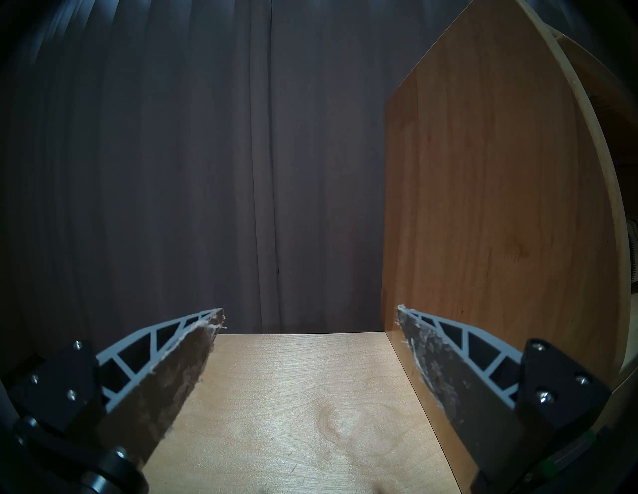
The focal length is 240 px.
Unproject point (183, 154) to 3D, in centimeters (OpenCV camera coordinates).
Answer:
(-50.0, -34.6, 87.1)

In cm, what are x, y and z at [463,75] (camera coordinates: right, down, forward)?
(11.7, -13.4, 16.4)

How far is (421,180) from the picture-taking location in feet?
0.858

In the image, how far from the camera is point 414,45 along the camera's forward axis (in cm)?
82.3

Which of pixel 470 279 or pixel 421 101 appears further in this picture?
pixel 421 101

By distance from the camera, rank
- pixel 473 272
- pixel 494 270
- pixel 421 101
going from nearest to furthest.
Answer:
pixel 494 270
pixel 473 272
pixel 421 101

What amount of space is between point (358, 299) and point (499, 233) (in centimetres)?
86.1

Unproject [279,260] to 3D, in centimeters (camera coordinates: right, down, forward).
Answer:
(-14.0, 5.9, 94.7)

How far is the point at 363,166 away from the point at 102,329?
1.432 m

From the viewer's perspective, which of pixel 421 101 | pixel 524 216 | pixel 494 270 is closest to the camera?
pixel 524 216

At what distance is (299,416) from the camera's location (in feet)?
0.834

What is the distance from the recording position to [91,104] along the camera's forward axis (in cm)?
82.1

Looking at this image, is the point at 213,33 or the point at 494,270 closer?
the point at 494,270

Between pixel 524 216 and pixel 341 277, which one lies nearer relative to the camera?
pixel 524 216

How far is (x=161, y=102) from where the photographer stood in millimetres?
833

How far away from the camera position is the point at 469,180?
17.5 cm

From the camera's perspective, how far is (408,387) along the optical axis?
0.292 metres

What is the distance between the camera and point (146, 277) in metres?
0.963

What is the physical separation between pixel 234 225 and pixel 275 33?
0.749m

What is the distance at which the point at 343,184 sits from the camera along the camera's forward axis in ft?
2.954

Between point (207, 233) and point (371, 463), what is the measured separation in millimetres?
906

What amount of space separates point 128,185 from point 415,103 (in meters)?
1.078

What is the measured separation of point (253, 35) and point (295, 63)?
0.195m
